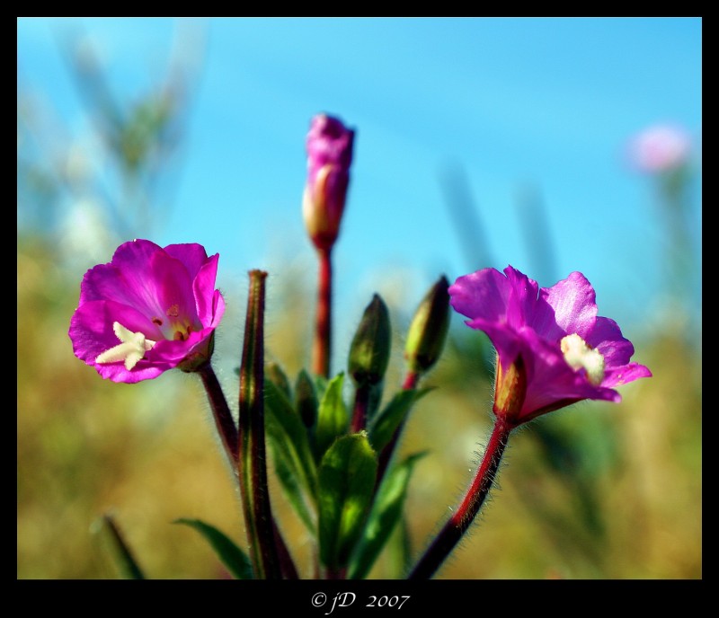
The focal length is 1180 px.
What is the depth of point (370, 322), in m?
0.156
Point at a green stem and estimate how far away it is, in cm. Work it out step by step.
Location: (257, 440)
Opposite edges: (252, 270), (260, 578)
Span in pixels = sqrt((260 - 252)**2 + (578 - 270)**2) = 308 px
Physical span ~ 3.6 cm
Distance = focal length * physical span / span in pixels = 1180 * 3.6 / 308 = 13.8 cm
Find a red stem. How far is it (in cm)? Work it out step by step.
Location: (466, 504)
Opposite edges: (424, 578), (510, 427)
Span in pixels = sqrt((510 - 424)**2 + (578 - 427)**2) = 174 px
Physical span ~ 2.0 cm
Distance = focal length * physical span / span in pixels = 1180 * 2.0 / 174 = 13.6 cm
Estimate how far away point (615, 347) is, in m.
0.139
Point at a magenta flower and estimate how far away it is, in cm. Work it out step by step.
Location: (545, 341)
Opposite edges: (455, 282), (620, 397)
Span in pixels = sqrt((620 - 455)**2 + (397 - 282)**2) = 201 px
Physical span ~ 2.3 cm
Distance = focal length * physical span / span in pixels = 1180 * 2.3 / 201 = 13.5 cm
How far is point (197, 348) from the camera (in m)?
0.137
